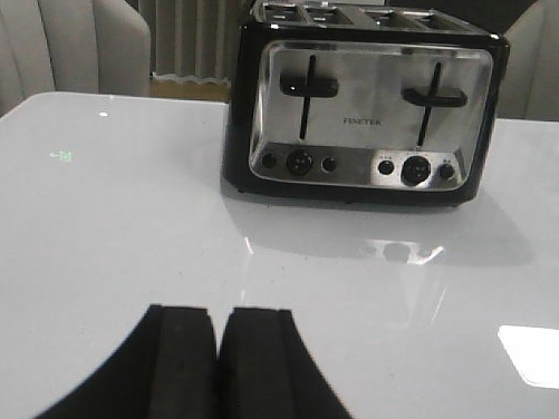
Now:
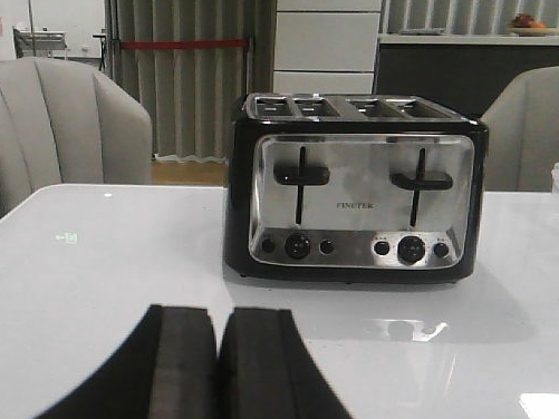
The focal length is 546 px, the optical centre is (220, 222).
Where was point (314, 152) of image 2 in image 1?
[324, 61]
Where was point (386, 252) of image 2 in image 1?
[390, 172]
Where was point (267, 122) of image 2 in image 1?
[276, 26]
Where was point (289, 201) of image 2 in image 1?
[294, 114]
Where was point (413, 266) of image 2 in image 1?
[416, 188]
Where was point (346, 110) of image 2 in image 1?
[360, 20]
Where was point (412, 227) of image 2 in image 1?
[419, 147]
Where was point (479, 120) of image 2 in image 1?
[500, 35]
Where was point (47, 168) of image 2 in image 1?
[41, 78]
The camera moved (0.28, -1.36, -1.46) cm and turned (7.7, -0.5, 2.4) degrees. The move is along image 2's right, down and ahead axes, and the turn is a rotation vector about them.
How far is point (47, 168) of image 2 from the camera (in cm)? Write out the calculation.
Same point in image 1: (41, 78)
Lens distortion: small
Without the rotation = (41, 78) rotated by (-7.7, 0.5, -2.4) degrees = (46, 162)
Disparity in y = 162 - 168 = -6 px, too small to triangulate
Depth by eye ≈ 155.6 cm
